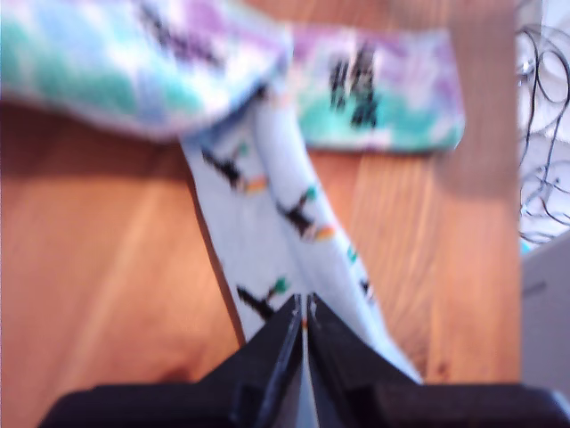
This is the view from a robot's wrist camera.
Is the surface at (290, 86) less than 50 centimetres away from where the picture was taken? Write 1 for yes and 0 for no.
1

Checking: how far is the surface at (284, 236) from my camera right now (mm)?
~171 millimetres

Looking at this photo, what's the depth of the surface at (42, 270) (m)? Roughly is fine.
~0.17 metres

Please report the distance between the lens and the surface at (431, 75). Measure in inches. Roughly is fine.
~9 inches

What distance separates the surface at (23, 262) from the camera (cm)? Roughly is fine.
~17 centimetres

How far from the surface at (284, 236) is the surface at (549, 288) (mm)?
~136 millimetres

